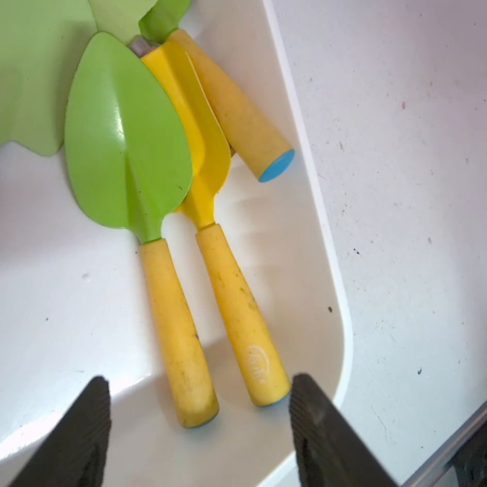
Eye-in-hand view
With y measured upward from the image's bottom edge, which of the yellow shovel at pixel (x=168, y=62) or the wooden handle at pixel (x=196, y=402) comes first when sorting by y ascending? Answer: the wooden handle
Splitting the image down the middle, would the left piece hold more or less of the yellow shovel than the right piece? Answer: more
